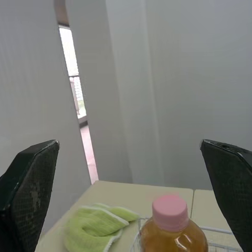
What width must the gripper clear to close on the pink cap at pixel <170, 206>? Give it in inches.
Approximately 1.1 in.

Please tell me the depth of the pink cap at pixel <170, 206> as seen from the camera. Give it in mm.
I'd say 178 mm.

